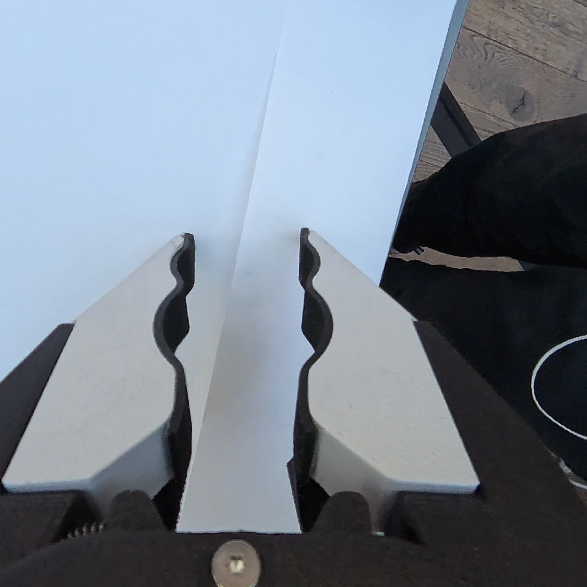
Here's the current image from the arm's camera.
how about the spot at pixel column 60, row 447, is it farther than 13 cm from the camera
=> no
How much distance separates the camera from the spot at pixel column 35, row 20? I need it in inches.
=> roughly 4.8 in
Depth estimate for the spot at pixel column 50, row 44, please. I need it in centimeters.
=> roughly 12.5 cm
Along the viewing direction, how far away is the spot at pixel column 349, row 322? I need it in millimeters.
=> roughly 96 mm
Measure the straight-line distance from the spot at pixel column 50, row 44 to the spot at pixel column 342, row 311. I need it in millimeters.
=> roughly 127 mm
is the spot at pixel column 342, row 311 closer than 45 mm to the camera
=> no
